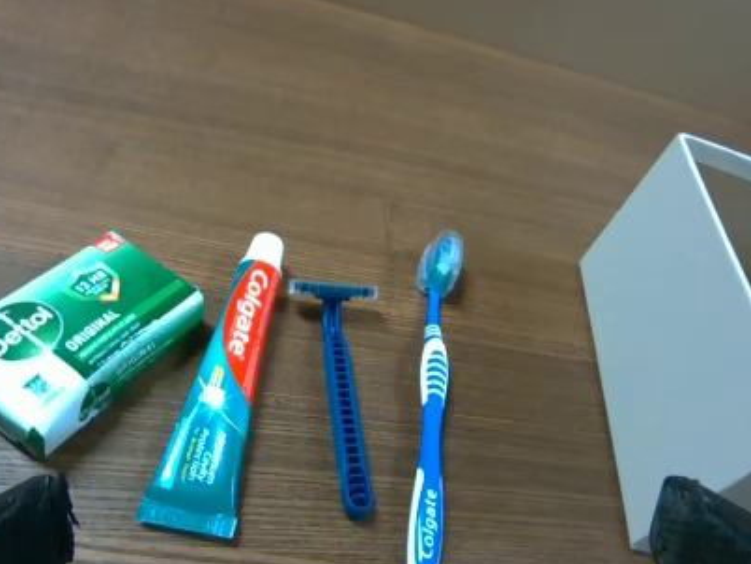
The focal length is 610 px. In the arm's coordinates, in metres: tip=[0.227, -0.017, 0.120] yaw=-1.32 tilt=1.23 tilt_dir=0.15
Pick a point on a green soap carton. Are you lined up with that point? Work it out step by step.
Green soap carton: at (34, 363)
Spot straight below the gripper: below the picture
Offset right in the picture ≈ -0.090 m
Offset up in the picture ≈ 0.086 m
Picture right, in the arm's axes = (cos(yaw), sin(yaw)) = (cos(-1.32), sin(-1.32)) = (0.248, -0.969)
Picture up, in the arm's axes = (-sin(yaw), cos(yaw)) = (0.969, 0.248)
Move = offset right × picture right + offset up × picture up = -0.090 × (0.248, -0.969) + 0.086 × (0.969, 0.248) = (0.061, 0.109) m
Target = tip + move = (0.227, -0.017) + (0.061, 0.109) = (0.288, 0.092) m
Length of the move = √(0.061² + 0.109²) = 0.125 m
Lined up (within 0.02 m)? 0.125 ≥ 0.02, so no
